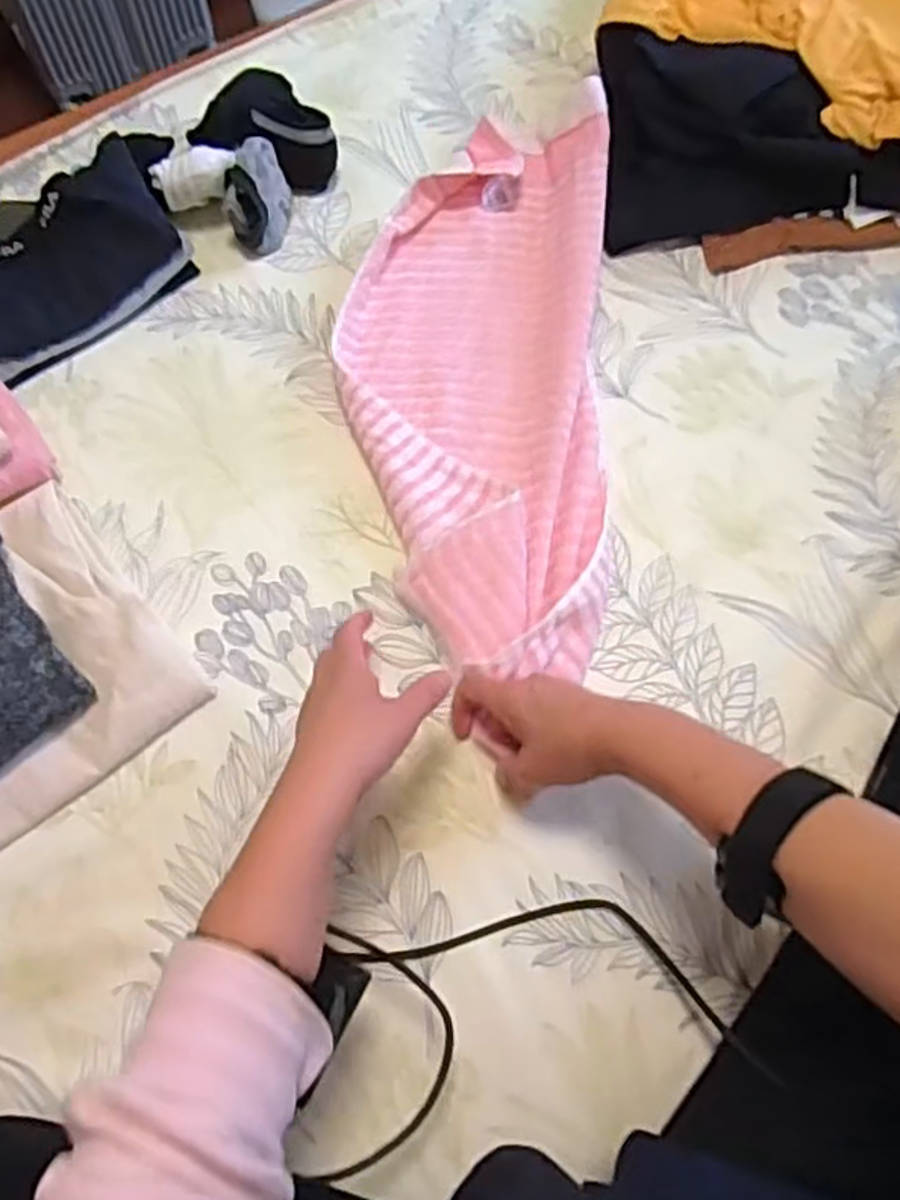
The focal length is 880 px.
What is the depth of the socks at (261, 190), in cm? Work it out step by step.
Edges: (238, 147), (277, 250)
Actual size ≈ 10.0 cm
Apparent size = √((277 − 238)² + (250 − 147)²) = 110 px
Depth = focal length × actual size ÷ apparent size = 880 × 10.0 ÷ 110 = 80.0 cm
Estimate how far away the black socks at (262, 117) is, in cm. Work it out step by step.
Edges: (206, 106), (337, 169)
Actual size ≈ 13.9 cm
Apparent size = √((337 − 206)² + (169 − 106)²) = 145 px
Depth = focal length × actual size ÷ apparent size = 880 × 13.9 ÷ 145 = 84.4 cm
